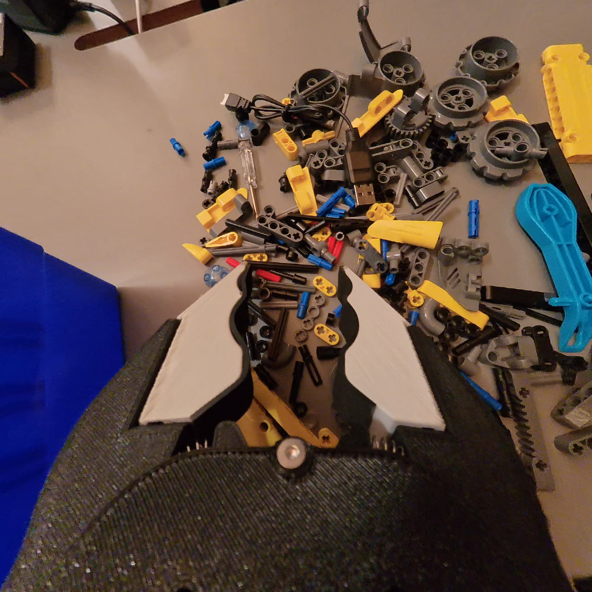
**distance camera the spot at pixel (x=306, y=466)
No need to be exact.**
2 inches.

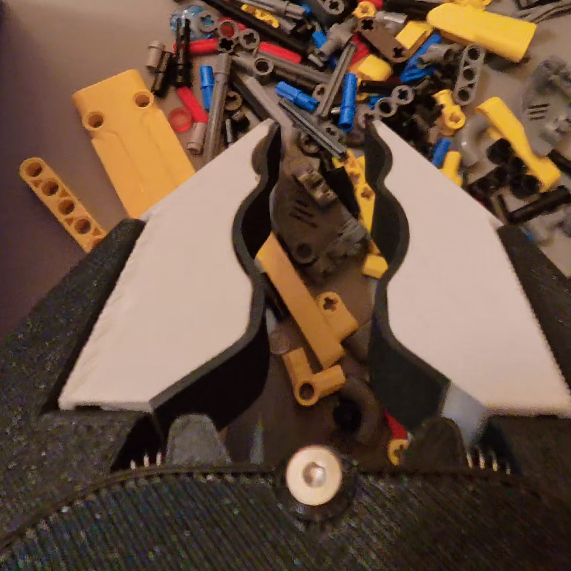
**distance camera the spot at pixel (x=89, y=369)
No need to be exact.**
3 inches.

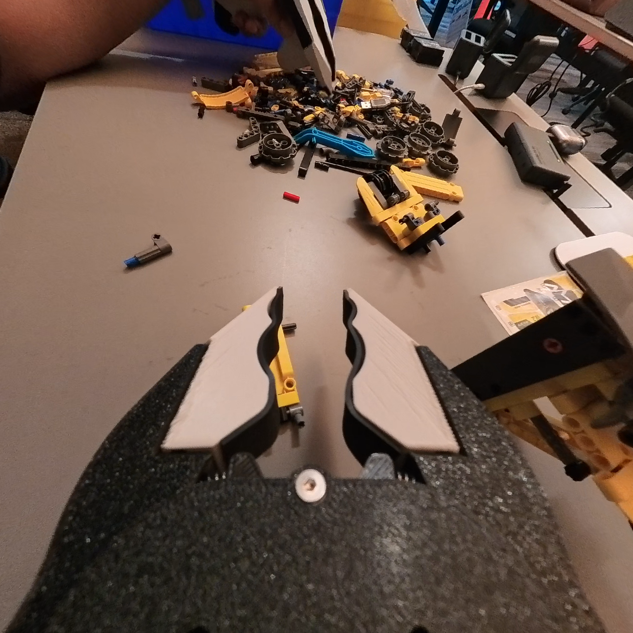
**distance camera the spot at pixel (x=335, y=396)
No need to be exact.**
7 inches.

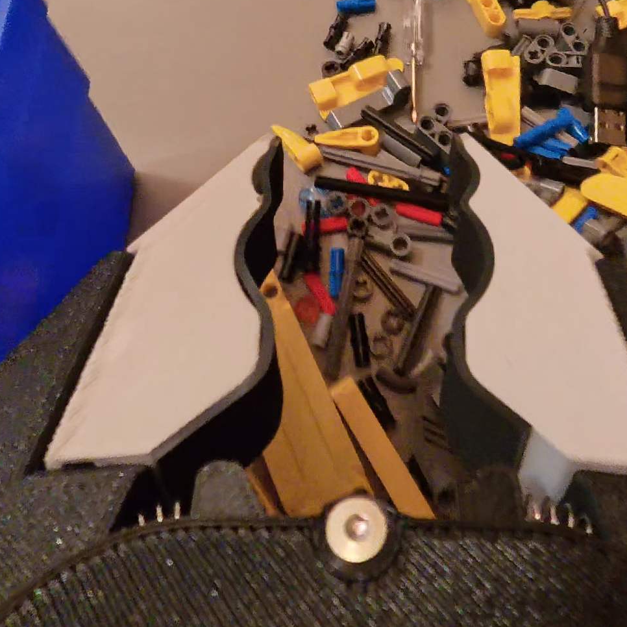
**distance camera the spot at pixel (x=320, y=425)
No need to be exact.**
6 inches.

